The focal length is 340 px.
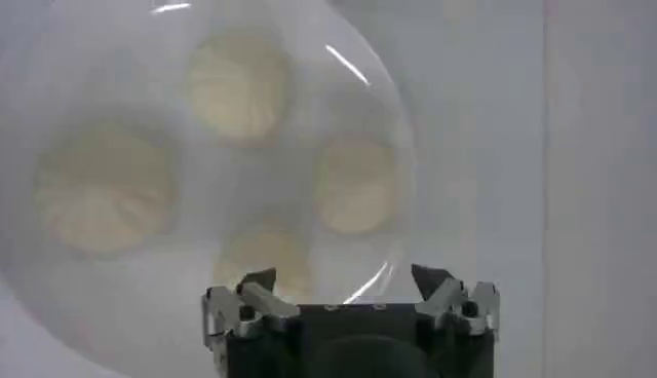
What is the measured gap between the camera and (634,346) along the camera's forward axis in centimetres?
44.1

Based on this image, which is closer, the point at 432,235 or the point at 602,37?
the point at 432,235

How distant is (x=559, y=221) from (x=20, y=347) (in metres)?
0.526

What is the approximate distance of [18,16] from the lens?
0.221m

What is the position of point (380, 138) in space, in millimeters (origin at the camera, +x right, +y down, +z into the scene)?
(45, -55, 324)

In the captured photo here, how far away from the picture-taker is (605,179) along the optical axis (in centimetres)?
42.4

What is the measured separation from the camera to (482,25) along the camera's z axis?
0.376 meters

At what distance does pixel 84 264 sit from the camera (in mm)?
242

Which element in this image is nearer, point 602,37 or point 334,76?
point 334,76

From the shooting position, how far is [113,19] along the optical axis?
242 mm

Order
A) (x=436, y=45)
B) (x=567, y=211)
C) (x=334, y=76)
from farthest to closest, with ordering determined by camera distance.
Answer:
1. (x=567, y=211)
2. (x=436, y=45)
3. (x=334, y=76)

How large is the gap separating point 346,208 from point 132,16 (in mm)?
225

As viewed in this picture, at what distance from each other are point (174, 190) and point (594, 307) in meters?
0.507

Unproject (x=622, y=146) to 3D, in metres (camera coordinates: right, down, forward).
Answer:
(0.372, -0.063, 0.431)

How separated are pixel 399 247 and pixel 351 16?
22.8cm

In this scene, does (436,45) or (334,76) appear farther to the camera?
(436,45)

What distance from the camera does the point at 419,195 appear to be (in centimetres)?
34.8

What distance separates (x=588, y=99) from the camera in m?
0.414

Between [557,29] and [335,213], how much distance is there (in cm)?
35.3

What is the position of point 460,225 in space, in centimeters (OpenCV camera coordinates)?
(13.9, 3.2, 37.0)

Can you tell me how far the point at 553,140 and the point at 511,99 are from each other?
0.077 m

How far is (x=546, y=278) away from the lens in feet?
1.349

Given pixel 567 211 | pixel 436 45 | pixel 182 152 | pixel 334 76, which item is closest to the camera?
pixel 182 152
